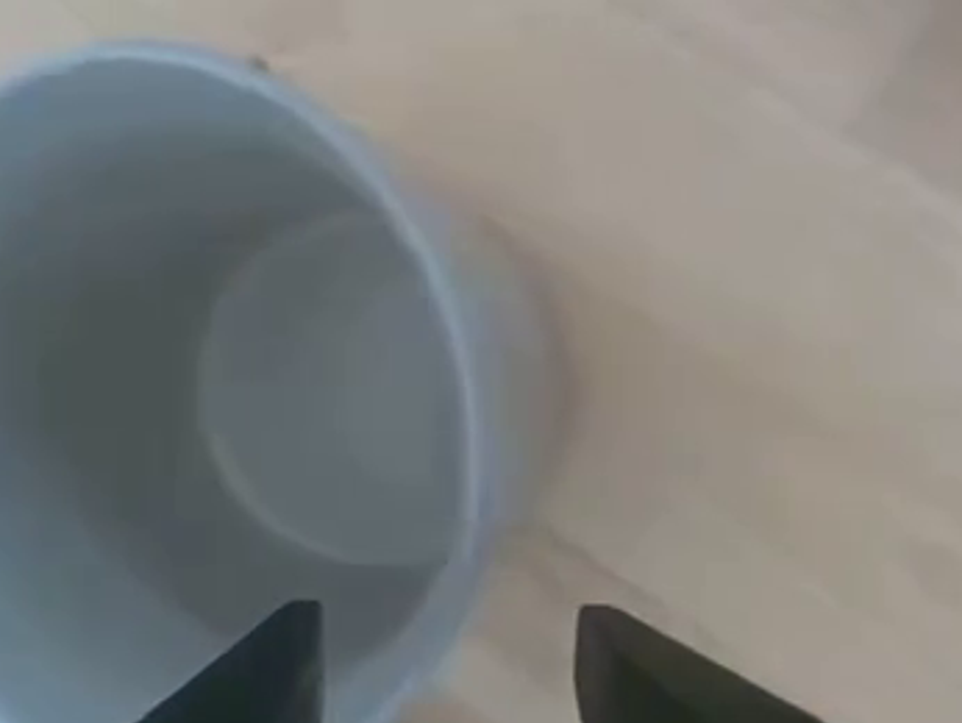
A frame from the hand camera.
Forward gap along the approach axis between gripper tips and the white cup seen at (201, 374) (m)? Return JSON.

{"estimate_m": 0.122}

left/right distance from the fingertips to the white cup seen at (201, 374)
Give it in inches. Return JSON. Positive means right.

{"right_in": -2.2}

